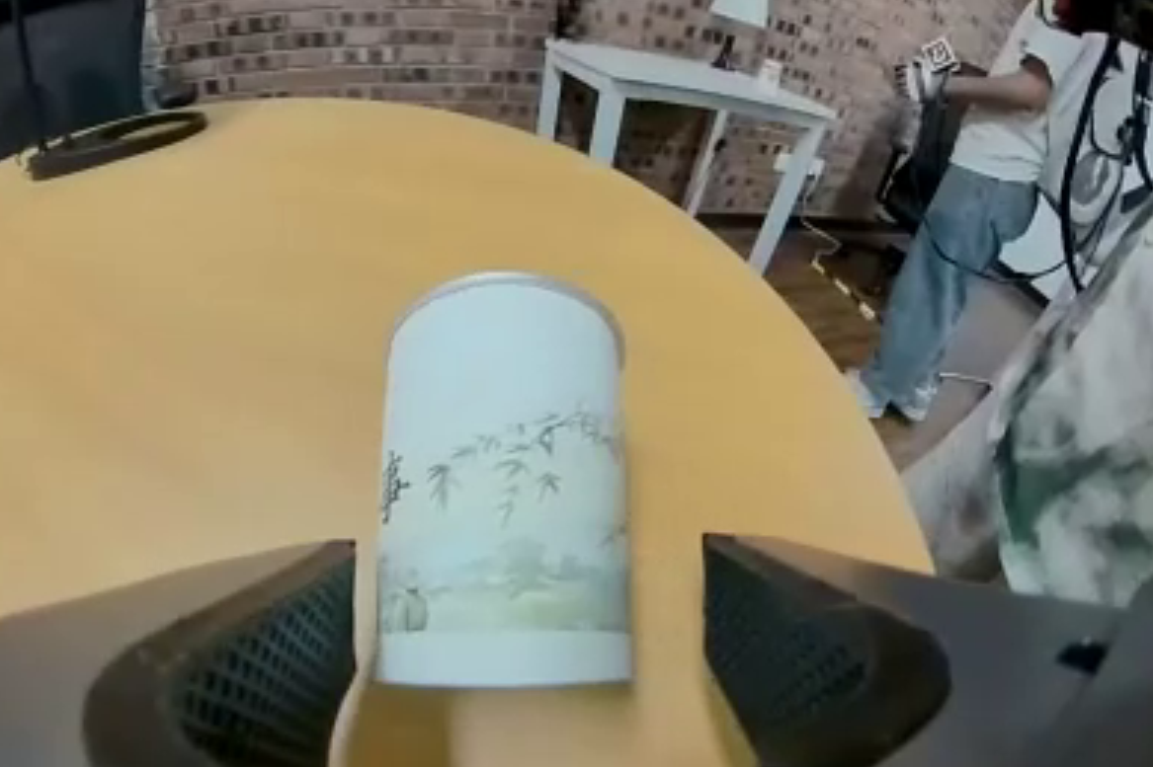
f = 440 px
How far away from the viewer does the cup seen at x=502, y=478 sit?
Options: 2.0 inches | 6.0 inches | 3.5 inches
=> 3.5 inches
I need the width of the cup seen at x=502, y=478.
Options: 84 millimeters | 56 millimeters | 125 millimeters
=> 56 millimeters
